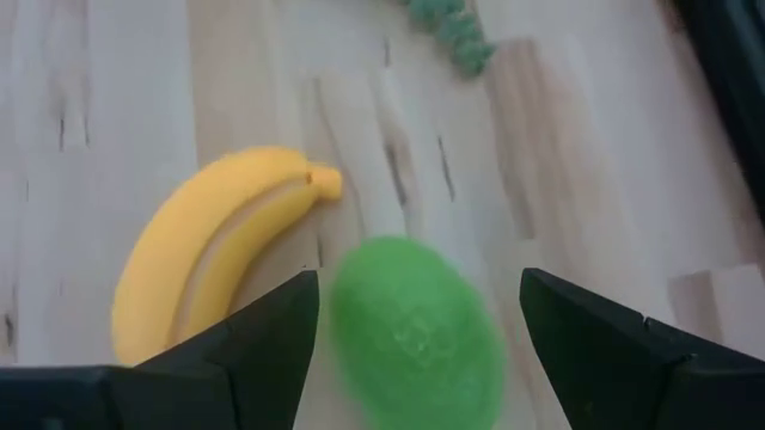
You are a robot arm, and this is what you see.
<question>Measuring each object's horizontal distance from the right edge of the image, which is farther, the banana at pixel (215,269) or the lime-green fruit at pixel (412,329)?</question>
<answer>the banana</answer>
<question>If the gripper and the banana at pixel (215,269) were listed in the camera's left-to-right order, would the banana at pixel (215,269) come last?</question>
<answer>no</answer>
